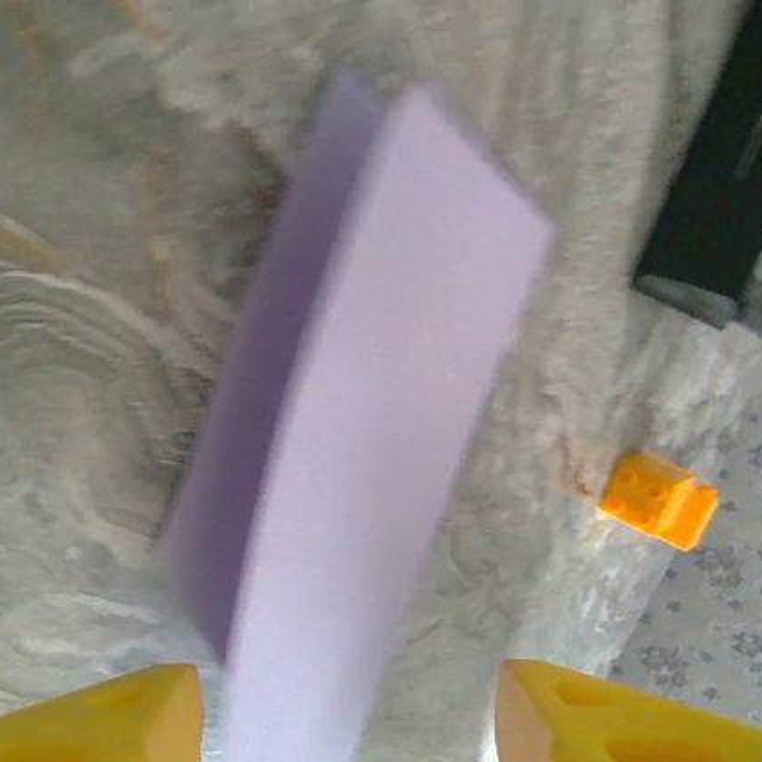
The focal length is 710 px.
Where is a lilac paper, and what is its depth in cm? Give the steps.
Location: (204, 540)
Edge pixels: (190, 609), (346, 77)
Apparent size = sqrt((346 - 190)^2 + (609 - 77)^2) = 554 px
True size: about 11.5 cm
Distance = focal length * true size / apparent size = 710 * 11.5 / 554 = 14.7 cm
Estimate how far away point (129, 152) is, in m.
0.10
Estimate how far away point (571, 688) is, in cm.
8.0
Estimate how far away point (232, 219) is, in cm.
12.4
